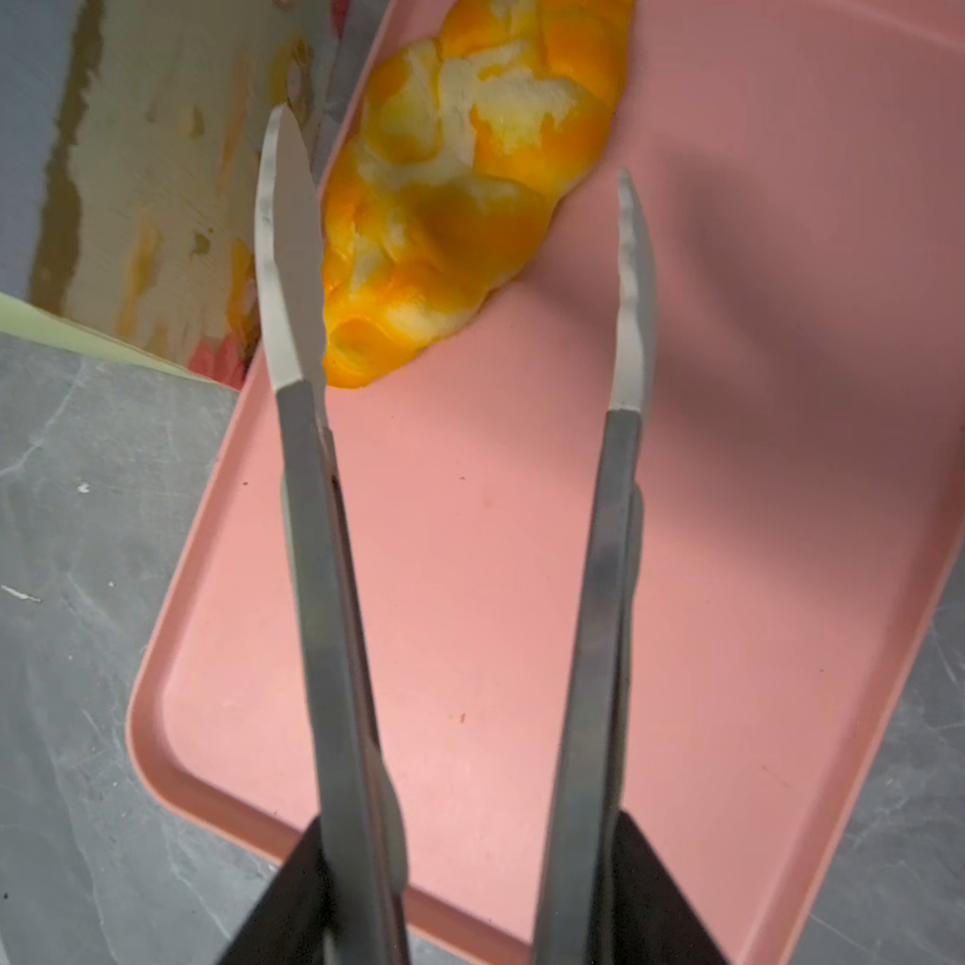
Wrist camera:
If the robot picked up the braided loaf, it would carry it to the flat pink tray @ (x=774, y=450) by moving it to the right in the frame.
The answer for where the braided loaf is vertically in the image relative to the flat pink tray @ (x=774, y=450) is up.
